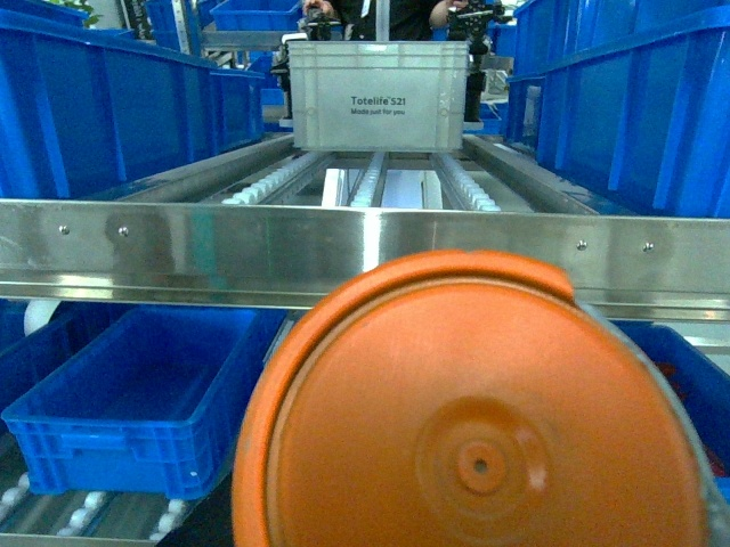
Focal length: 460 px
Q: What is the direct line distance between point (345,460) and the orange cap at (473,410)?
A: 1 inch
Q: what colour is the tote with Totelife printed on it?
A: Light grey
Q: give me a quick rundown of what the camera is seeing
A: A big round orange object with a small hole in its raised centre fills the lower right, close to the camera. Behind it is a metal roller rack with blue bins on both sides and below. At the top, someone in dark clothing stands behind a printed plastic tote on the rollers.
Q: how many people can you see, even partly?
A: One person is partly visible at the top of the frame.
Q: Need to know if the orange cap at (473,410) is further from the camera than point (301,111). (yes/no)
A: no
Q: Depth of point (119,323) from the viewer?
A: 41 inches
